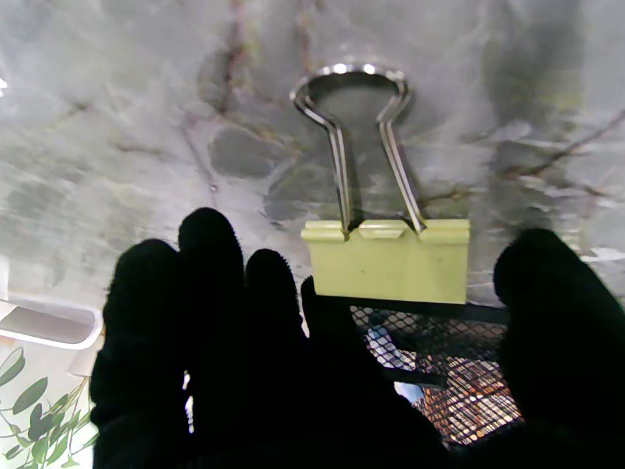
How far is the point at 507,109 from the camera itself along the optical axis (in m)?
0.064

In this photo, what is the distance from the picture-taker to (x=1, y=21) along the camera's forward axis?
6.9 cm

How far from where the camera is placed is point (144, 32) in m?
0.065

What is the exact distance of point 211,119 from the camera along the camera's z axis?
83mm

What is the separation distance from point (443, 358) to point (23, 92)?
0.192m

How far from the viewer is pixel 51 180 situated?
125 millimetres

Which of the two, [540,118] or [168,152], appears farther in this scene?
[168,152]

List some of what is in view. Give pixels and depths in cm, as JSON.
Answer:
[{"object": "pale-yellow binder clip", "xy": [387, 256], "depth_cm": 10.9}]

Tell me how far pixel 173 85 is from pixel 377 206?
0.059m

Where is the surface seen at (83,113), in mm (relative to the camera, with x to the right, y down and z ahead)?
(-55, -29, 89)

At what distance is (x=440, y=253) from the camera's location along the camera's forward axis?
4.03 inches

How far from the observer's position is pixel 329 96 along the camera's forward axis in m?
0.070

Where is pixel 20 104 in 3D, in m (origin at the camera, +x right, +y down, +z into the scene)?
(-0.071, -0.032, 0.090)

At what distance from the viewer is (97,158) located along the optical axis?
0.351 ft

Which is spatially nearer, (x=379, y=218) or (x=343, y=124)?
(x=343, y=124)

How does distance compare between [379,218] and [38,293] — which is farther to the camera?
[38,293]

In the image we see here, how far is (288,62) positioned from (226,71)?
0.013 m

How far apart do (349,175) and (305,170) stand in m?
0.011
